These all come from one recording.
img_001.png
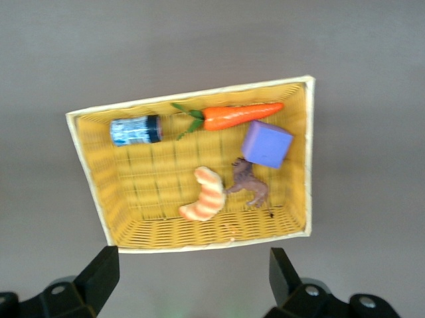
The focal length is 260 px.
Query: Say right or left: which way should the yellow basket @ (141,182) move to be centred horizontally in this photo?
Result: right
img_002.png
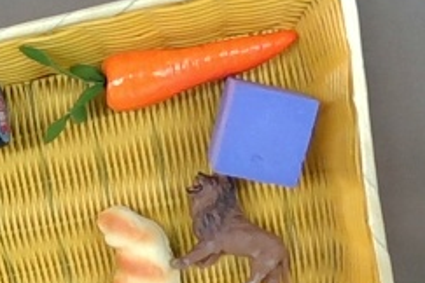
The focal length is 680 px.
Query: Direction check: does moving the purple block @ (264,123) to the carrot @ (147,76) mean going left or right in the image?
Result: left
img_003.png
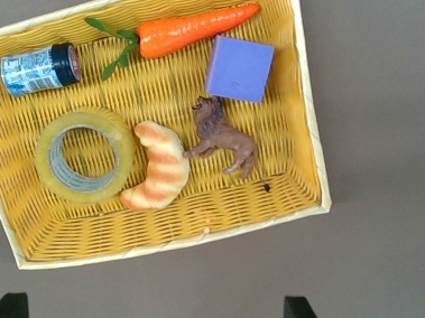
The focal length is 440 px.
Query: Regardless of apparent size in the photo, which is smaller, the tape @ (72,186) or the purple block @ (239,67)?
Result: purple block
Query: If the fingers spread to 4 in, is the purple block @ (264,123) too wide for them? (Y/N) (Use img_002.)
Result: N
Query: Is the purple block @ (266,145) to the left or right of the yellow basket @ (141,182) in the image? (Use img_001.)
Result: right
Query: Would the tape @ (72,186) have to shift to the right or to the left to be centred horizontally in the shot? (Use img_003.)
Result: right
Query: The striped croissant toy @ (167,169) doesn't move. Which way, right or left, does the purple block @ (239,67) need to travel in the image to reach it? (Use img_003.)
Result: left
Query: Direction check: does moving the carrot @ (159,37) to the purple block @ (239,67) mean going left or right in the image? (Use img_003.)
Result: right
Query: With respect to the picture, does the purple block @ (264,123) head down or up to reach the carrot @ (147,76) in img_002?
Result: up
